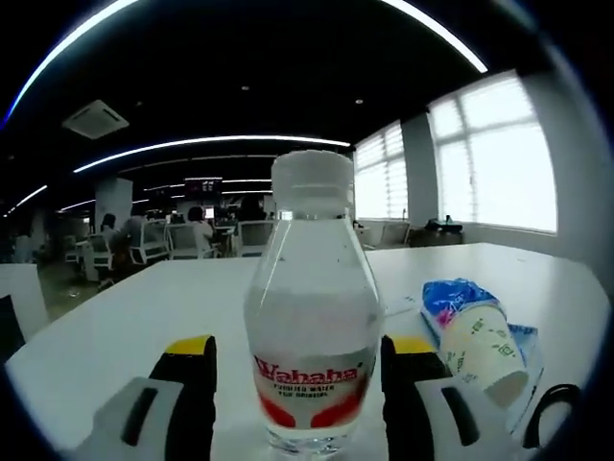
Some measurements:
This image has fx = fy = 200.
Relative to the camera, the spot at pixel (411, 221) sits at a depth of 3.44 m.
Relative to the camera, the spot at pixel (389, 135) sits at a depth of 3.84 m.
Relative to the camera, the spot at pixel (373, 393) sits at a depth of 0.14 m.
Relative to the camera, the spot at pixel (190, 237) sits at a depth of 2.72 m.
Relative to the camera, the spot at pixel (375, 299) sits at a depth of 0.07 m.
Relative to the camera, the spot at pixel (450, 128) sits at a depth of 2.15 m.
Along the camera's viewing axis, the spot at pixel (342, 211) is 0.07 m out.
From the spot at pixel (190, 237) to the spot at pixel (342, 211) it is 3.17 m.
